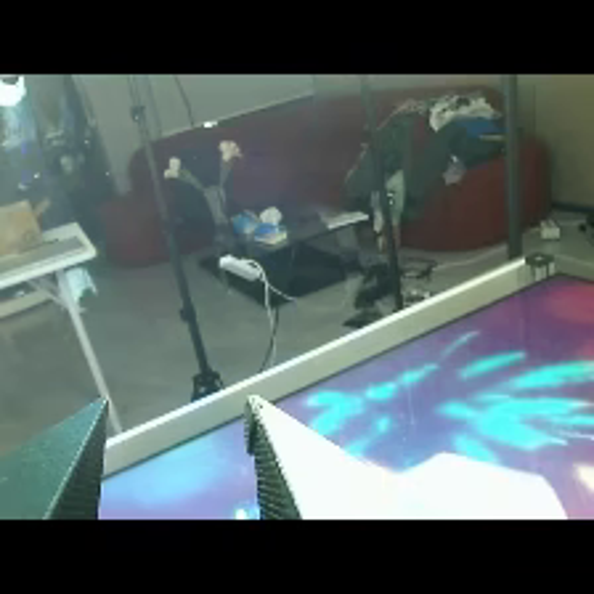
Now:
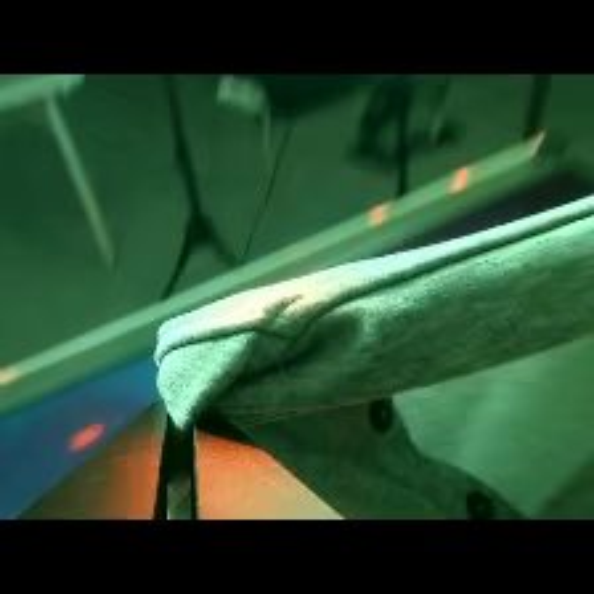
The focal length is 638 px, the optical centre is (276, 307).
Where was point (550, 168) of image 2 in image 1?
[538, 272]
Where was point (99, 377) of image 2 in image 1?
hidden
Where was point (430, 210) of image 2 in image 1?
[427, 311]
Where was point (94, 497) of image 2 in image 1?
on the gripper
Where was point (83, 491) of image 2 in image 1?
on the gripper
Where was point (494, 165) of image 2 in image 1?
[484, 272]
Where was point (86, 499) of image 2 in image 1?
on the gripper
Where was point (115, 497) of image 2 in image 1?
on the gripper
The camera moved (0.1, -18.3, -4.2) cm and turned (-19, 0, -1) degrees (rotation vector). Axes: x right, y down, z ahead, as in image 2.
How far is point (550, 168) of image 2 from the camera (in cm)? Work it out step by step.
Match in image 1: (538, 272)
Lens distortion: small
Without the rotation = (538, 272) rotated by (19, 0, 1) degrees = (561, 53)
Disparity in y = 53 − 168 = -115 px
Pixels from centre = 53 − 307 = -254 px
Depth = (focal length × move down − pixels from centre × move ahead) / disparity = (638 × (-18.3) − (-254) × (-4.2)) / (-115) = (-11675.4 − 1066.8) / (-115) = -12742.2 / (-115) = 110.8 cm
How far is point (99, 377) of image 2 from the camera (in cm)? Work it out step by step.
Match in image 1: hidden, so can't triangulate
Estimated depth ≈ 100.4 cm
